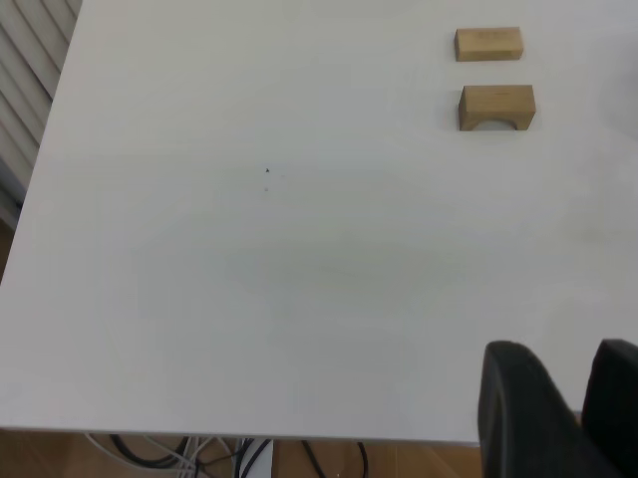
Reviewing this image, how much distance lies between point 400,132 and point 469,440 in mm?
279

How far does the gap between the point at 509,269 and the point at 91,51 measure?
1.532 ft

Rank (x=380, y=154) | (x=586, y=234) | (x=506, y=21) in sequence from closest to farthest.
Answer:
(x=586, y=234) < (x=380, y=154) < (x=506, y=21)

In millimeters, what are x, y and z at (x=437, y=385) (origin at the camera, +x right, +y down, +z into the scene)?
(85, 106, 465)

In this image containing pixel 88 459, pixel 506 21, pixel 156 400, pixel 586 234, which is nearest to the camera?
pixel 156 400

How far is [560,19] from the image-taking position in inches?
24.41

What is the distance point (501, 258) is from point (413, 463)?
882mm

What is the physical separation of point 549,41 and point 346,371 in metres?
0.388

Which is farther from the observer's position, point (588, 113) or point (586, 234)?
point (588, 113)

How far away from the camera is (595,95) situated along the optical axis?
577mm

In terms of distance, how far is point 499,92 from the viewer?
54.6 centimetres

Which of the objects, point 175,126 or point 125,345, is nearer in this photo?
point 125,345

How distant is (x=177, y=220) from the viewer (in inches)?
21.26

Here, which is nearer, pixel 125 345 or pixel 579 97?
pixel 125 345

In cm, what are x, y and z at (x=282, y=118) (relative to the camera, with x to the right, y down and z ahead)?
(-4.1, -12.3, 58.4)

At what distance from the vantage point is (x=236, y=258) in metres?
0.521

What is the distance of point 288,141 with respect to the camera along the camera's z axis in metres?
0.571

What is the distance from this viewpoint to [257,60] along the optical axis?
2.021 ft

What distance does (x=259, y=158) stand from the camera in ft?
1.851

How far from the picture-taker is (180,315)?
19.73 inches

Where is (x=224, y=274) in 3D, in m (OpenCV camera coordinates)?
(-0.085, 0.024, 0.515)

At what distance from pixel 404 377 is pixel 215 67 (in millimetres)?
359

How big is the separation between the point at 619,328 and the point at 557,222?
99mm
